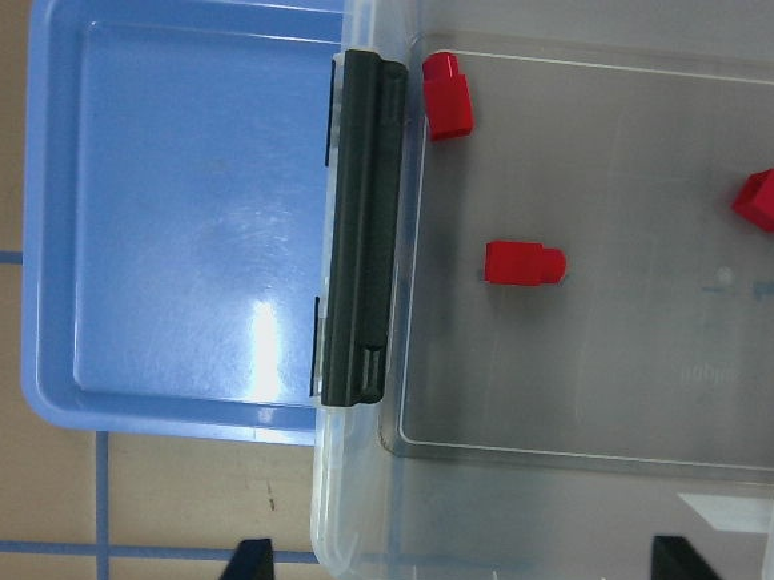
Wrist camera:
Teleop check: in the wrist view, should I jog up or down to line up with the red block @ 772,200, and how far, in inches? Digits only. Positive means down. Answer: -4.6
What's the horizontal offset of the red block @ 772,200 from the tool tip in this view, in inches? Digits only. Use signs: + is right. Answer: +10.0
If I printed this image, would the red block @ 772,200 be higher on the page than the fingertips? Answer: yes
